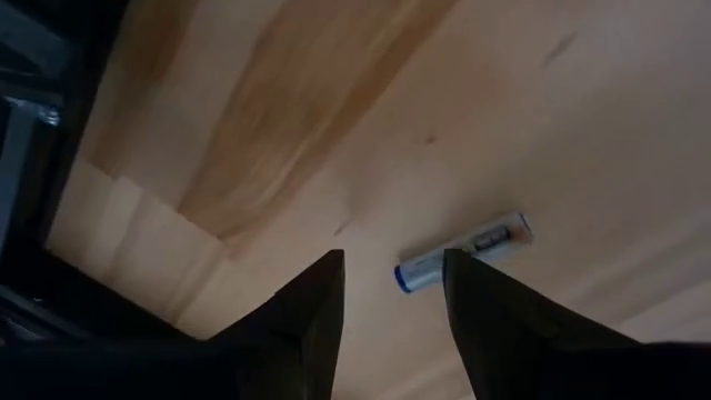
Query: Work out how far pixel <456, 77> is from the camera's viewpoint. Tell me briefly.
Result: I'd estimate 91 millimetres.
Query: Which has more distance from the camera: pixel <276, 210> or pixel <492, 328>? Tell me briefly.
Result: Pixel <276, 210> is further.
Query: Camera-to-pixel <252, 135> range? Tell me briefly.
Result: 107 millimetres, roughly.
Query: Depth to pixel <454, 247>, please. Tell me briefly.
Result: Its depth is about 116 millimetres.
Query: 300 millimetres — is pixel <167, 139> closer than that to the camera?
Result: yes
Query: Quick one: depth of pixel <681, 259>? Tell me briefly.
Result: Estimated at 106 millimetres.
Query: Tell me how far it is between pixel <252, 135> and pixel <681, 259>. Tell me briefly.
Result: Around 133 millimetres, point to point.
